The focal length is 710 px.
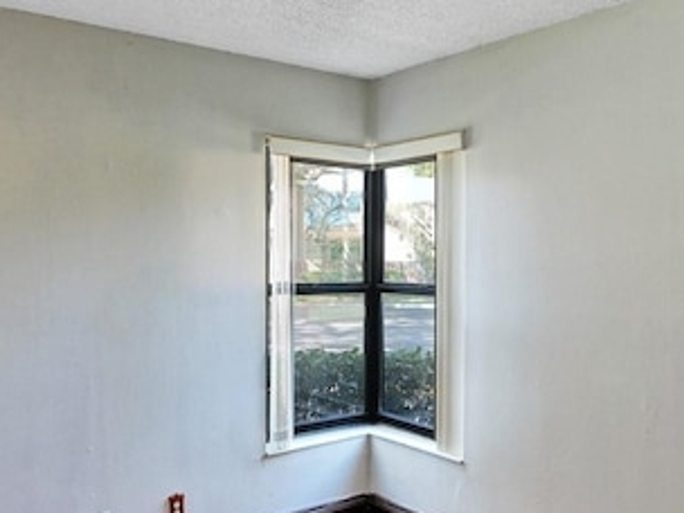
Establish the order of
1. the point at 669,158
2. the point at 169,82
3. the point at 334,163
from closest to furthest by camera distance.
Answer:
the point at 669,158 → the point at 169,82 → the point at 334,163

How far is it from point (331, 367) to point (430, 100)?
4.90ft

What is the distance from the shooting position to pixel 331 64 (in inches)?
140

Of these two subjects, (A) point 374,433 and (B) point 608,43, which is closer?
(B) point 608,43

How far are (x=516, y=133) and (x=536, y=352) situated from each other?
0.95 meters

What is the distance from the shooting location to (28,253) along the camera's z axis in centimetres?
275

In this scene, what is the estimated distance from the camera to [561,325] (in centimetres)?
295

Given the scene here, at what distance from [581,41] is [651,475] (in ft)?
5.55

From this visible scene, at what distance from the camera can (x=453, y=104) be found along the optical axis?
342 centimetres

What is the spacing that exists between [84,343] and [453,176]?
183 centimetres

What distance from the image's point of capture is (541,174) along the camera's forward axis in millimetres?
3040

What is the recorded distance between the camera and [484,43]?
3.24 metres

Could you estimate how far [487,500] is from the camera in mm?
3234

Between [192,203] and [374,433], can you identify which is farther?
[374,433]

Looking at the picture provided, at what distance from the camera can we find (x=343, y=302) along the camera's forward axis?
3869 mm

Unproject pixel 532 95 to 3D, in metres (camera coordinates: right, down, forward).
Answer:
(0.81, -0.68, 3.08)

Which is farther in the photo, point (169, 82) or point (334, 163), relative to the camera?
point (334, 163)

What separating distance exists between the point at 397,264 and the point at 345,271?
0.93 ft

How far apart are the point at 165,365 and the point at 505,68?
200 cm

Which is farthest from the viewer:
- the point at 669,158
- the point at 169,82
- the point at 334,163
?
the point at 334,163

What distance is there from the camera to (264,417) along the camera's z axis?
3.46 m

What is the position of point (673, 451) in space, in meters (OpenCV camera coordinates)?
(1.19, 0.70, 2.59)

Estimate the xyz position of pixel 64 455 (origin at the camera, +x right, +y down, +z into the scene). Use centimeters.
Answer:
(-113, 81, 284)
